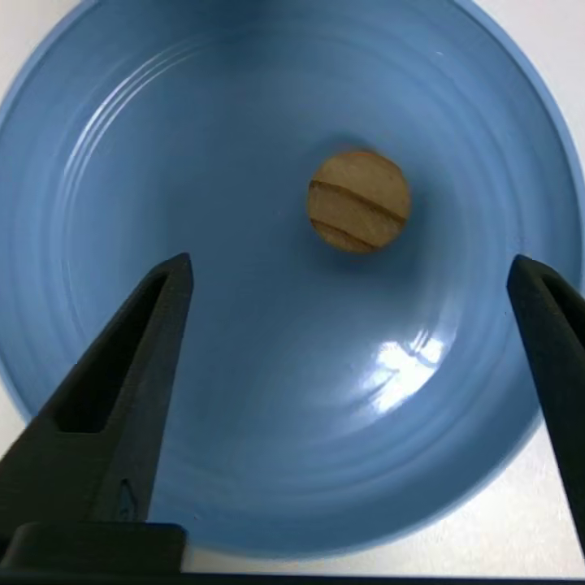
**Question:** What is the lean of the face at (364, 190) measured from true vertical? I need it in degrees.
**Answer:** 88 degrees

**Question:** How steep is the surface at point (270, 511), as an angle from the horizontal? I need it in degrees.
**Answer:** 47 degrees

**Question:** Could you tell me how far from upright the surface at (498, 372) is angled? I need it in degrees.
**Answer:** 46 degrees

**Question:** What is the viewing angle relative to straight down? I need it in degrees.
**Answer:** 9 degrees

